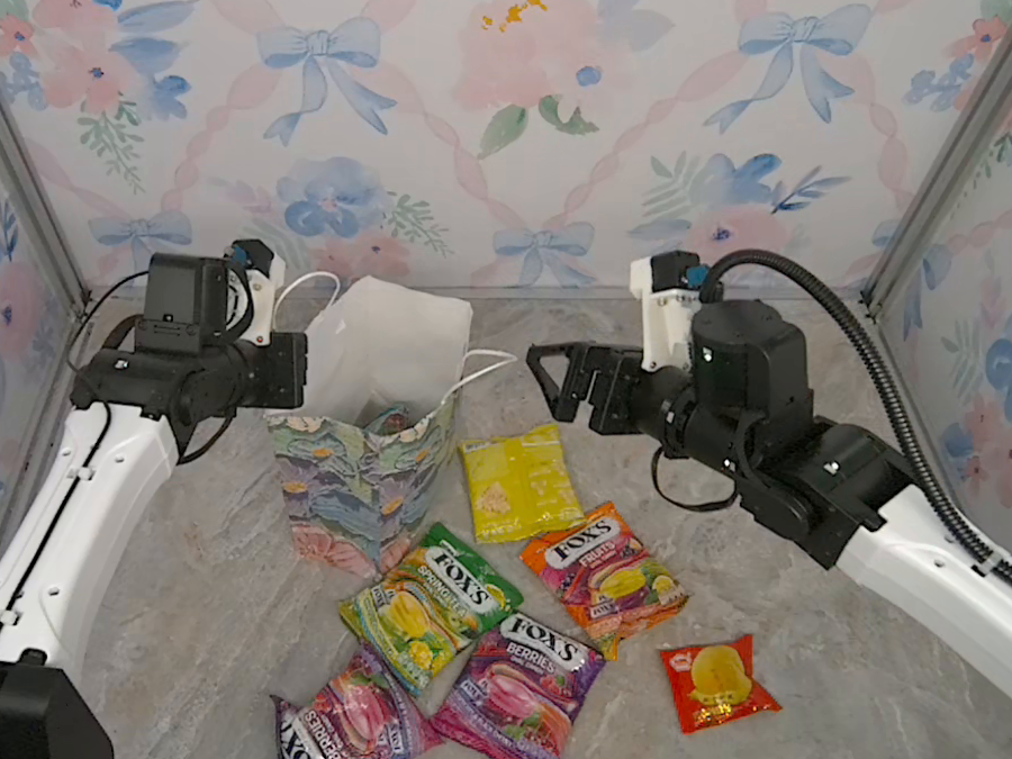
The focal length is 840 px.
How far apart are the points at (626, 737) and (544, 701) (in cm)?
9.4
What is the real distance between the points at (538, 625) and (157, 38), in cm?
79.0
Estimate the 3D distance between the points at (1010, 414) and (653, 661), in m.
0.53
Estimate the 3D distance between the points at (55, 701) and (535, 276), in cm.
96.7
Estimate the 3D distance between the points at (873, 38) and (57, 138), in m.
0.99
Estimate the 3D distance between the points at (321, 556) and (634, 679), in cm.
36.5
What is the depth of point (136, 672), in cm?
88.2
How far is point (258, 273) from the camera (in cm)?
73.1
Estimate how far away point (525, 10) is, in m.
0.95
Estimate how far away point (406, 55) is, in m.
0.98
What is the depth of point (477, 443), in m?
1.04
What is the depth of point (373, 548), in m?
0.90
